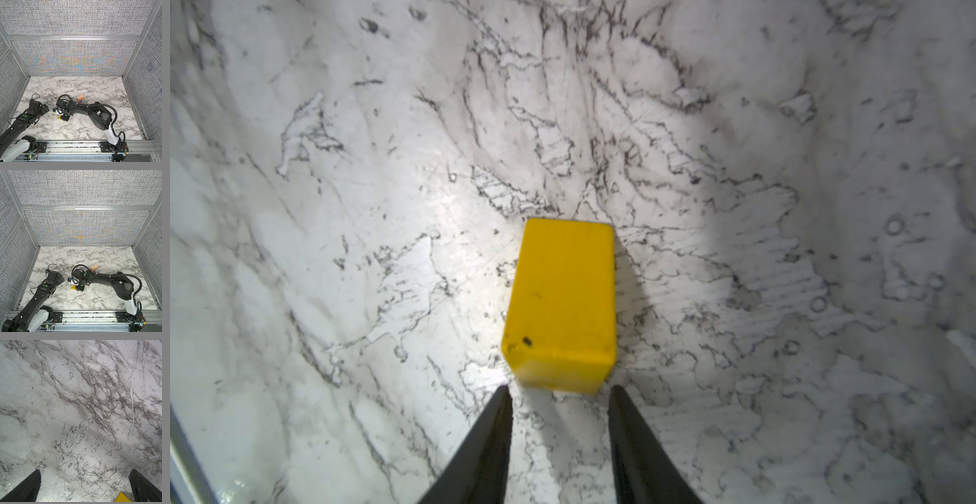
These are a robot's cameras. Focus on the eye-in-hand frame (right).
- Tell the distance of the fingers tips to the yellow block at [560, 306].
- Around 39 mm to the yellow block at [560, 306].
